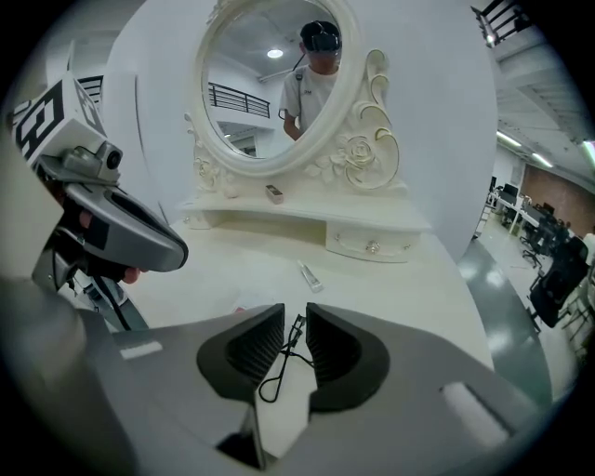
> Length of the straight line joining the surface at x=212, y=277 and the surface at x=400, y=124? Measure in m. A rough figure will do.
I'd say 0.49 metres.
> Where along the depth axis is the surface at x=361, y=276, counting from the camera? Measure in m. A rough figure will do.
I'd say 0.22 metres.
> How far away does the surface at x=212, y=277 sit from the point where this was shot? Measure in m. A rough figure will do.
Close to 0.25 metres.
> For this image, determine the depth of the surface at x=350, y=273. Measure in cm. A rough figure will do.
It's 23 centimetres away.
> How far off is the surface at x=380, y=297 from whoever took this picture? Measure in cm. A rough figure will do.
Close to 18 centimetres.
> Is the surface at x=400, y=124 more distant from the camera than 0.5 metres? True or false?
false
